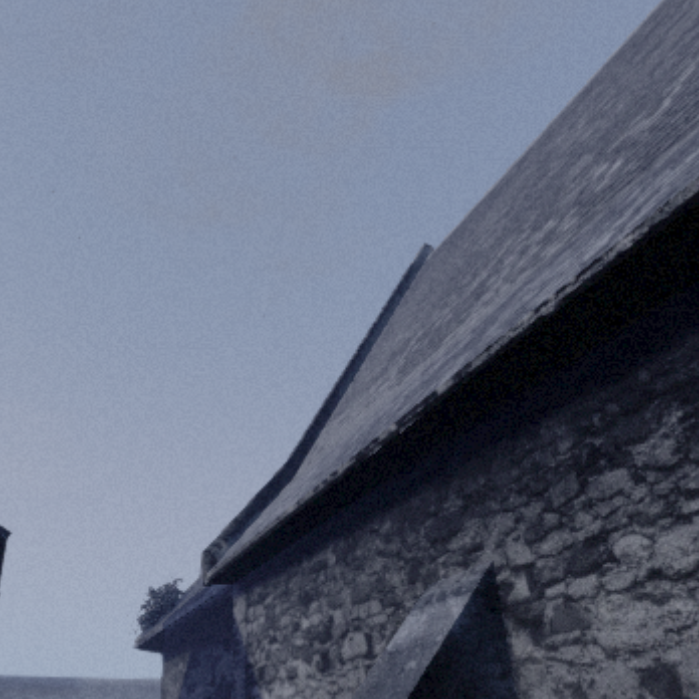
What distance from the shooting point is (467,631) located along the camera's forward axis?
3.59 metres

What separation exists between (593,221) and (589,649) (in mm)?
2779

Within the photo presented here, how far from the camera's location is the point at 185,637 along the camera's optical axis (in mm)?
11211

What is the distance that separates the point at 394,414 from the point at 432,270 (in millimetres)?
6455

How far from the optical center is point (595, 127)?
739 centimetres

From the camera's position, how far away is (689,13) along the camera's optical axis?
23.7ft

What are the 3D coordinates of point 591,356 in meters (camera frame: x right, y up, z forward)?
(1.31, -0.07, 3.72)

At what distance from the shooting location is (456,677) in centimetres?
340

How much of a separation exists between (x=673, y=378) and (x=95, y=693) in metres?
37.2

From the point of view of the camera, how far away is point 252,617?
708 cm

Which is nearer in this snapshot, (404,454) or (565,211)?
(404,454)

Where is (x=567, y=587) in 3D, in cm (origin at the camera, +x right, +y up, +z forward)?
(115, -129, 343)

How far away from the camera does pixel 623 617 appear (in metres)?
3.11

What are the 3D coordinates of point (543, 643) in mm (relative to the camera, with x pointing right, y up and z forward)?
(1052, -1626, 3463)

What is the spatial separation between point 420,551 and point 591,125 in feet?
17.4

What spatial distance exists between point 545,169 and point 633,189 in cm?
420

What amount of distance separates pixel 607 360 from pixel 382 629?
2.64 m

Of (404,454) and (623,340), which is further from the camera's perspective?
(404,454)

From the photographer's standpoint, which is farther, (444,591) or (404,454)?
(404,454)

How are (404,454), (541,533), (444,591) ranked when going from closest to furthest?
1. (541,533)
2. (444,591)
3. (404,454)

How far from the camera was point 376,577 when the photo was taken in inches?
198

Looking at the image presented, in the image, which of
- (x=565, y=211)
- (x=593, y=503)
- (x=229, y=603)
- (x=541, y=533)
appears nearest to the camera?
(x=593, y=503)

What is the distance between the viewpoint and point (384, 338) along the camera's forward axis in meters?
10.5
